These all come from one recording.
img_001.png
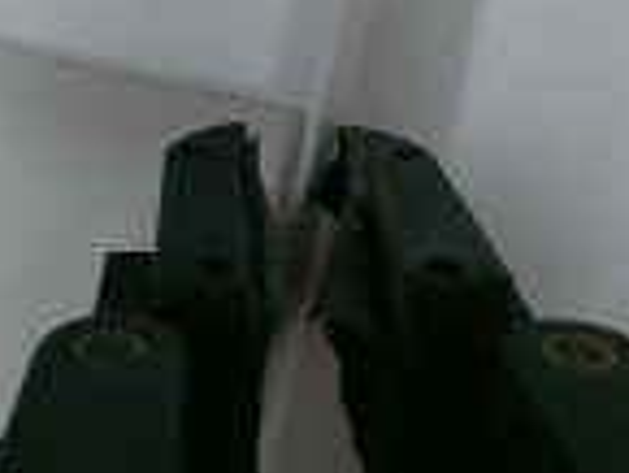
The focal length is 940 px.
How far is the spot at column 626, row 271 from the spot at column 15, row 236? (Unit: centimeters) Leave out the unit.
7.5
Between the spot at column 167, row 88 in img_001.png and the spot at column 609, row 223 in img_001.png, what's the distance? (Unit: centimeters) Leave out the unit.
5.6
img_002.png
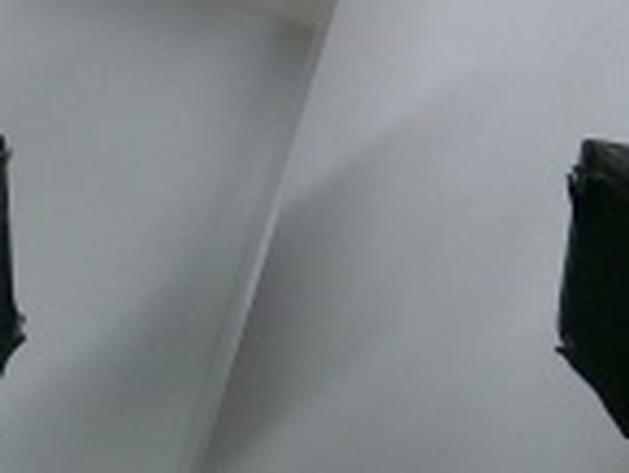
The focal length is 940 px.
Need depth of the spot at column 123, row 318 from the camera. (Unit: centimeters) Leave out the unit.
14.9
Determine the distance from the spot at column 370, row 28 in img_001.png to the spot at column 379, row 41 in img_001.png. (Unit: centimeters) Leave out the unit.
0.3
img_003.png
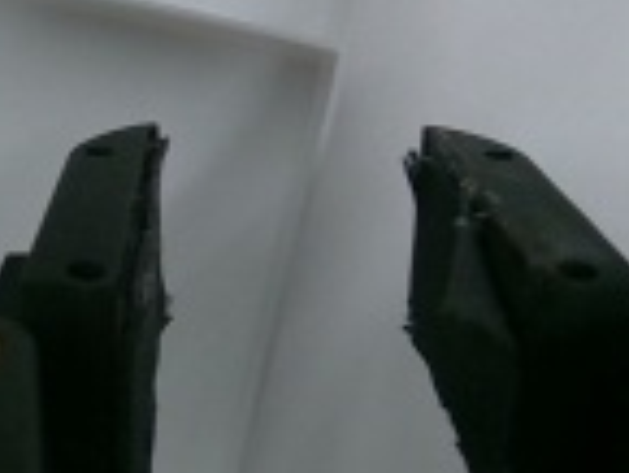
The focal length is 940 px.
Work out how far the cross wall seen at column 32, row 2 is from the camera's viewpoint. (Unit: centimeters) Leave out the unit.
14.0
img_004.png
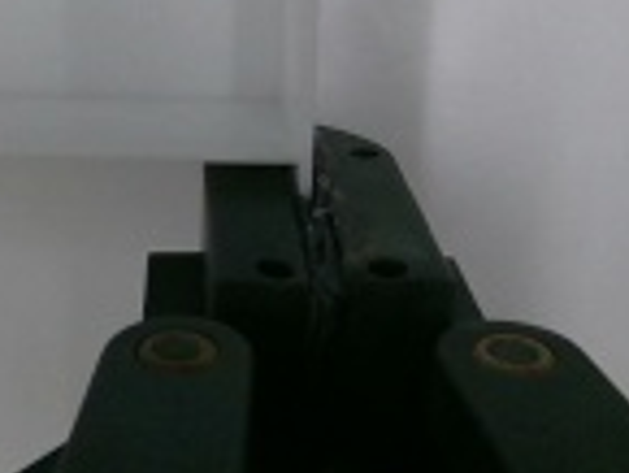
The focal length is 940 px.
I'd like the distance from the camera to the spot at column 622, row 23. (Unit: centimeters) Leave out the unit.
12.2
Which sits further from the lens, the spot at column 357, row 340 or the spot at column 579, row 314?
spot at column 579, row 314
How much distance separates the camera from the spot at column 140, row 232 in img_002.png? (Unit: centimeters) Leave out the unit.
14.9
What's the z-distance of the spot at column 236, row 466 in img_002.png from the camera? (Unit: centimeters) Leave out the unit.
15.1
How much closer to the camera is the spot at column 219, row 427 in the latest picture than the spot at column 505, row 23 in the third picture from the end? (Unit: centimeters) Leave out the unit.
9.1
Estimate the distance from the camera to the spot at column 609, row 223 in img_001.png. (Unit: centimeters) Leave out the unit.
11.7
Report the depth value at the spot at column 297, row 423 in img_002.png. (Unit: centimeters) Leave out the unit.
15.2
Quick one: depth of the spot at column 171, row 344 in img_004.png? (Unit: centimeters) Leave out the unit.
7.4
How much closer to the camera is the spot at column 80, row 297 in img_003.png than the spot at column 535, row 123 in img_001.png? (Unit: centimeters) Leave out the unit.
4.5
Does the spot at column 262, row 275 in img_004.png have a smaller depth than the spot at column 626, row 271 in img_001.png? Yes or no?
yes
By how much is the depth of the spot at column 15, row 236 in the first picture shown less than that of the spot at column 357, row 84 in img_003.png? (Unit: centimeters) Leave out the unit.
2.8
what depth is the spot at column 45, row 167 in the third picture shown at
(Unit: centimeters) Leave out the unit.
14.4
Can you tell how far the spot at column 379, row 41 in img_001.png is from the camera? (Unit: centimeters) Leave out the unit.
11.7
